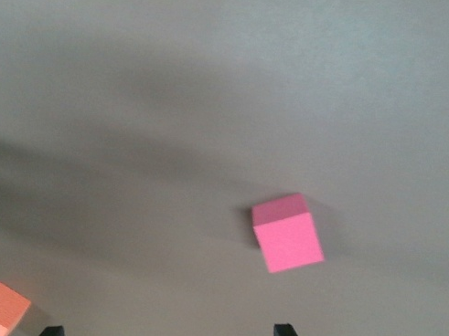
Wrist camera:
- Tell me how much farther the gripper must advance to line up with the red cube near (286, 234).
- 20.9 cm
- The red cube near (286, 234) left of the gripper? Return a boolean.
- false
